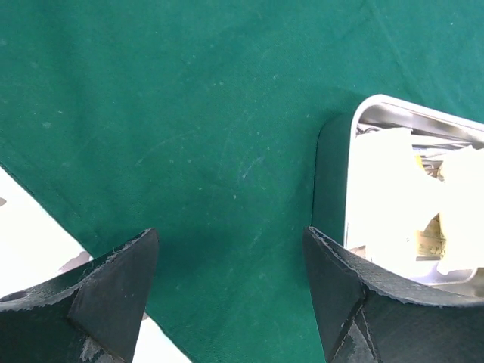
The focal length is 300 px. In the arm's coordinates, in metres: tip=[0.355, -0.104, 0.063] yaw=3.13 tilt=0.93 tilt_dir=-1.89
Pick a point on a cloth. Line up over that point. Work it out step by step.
Cloth: at (170, 116)
Where the gripper would land: (206, 223)
Gap right in the picture ~ -0.024 m
Gap up in the picture ~ 0.067 m
Picture right, in the arm's axes = (cos(yaw), sin(yaw)) = (cos(3.13), sin(3.13)) = (-1.000, 0.012)
Picture up, in the arm's axes = (-sin(yaw), cos(yaw)) = (-0.012, -1.000)
Move = gap right * picture right + gap up * picture up = -0.024 * (-1.000, 0.012) + 0.067 * (-0.012, -1.000) = (0.023, -0.067) m
Goal = tip + move = (0.355, -0.104) + (0.023, -0.067) = (0.378, -0.171) m
Length of the move = sqrt(0.023**2 + (-0.067)**2) = 0.071 m
Lined up before the move (within 0.02 m)? 0.071 >= 0.02, so no
